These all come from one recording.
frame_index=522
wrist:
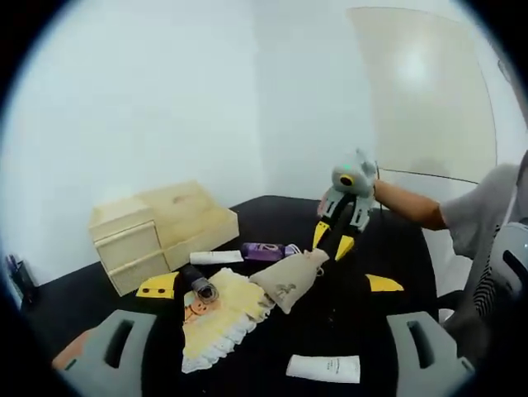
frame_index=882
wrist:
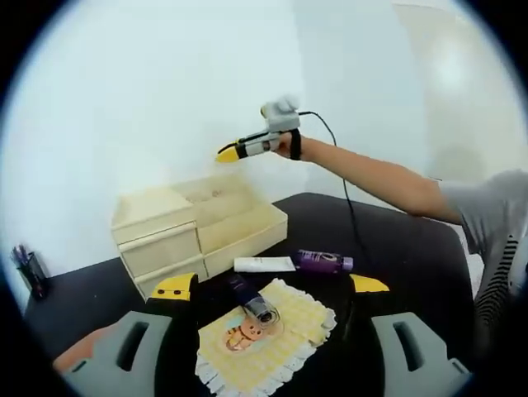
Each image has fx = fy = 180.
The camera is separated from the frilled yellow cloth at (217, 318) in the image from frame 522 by 0.18 metres.
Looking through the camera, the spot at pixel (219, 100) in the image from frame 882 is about 0.45 metres away.
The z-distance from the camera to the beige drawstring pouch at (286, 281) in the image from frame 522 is 0.23 metres.
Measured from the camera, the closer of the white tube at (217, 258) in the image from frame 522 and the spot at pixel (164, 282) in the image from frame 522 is the spot at pixel (164, 282) in the image from frame 522.
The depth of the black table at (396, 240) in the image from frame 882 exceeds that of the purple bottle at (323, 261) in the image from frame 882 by 0.07 metres.
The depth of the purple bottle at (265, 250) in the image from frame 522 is 0.34 metres.
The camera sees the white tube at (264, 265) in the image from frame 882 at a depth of 0.31 metres.
